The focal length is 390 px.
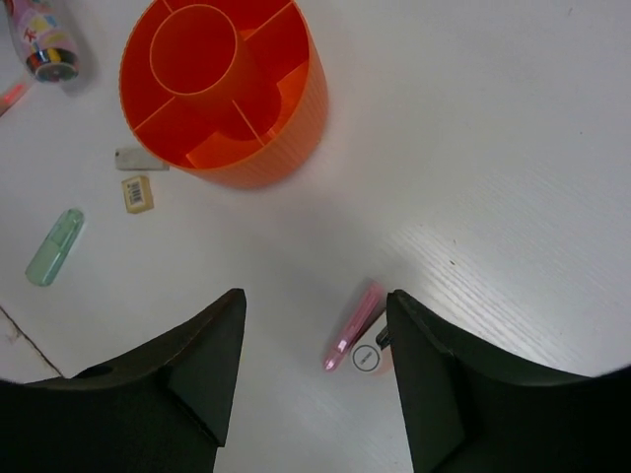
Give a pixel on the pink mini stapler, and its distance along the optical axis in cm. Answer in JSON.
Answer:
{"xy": [357, 330], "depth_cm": 31.2}

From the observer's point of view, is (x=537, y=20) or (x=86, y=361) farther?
(x=86, y=361)

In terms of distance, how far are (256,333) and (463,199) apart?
0.700 ft

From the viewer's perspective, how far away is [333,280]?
33.8cm

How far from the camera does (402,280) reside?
1.071ft

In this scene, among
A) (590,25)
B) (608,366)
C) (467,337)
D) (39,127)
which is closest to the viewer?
(467,337)

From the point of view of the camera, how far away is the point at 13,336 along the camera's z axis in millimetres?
395

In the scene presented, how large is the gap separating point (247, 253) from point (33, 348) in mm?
249

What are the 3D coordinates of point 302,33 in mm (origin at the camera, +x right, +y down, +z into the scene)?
(-15, -157, 292)

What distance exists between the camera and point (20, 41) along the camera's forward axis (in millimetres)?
358

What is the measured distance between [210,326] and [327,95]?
0.27m

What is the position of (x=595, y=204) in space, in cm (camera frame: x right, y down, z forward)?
(21.5, -2.9, 30.3)

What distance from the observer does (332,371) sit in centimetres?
33.2

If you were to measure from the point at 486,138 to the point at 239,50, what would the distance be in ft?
0.68

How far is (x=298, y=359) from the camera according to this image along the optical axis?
0.34 metres

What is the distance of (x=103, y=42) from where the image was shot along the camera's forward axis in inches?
15.89

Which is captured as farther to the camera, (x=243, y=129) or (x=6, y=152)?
(x=6, y=152)

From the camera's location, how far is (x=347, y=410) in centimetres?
32.7
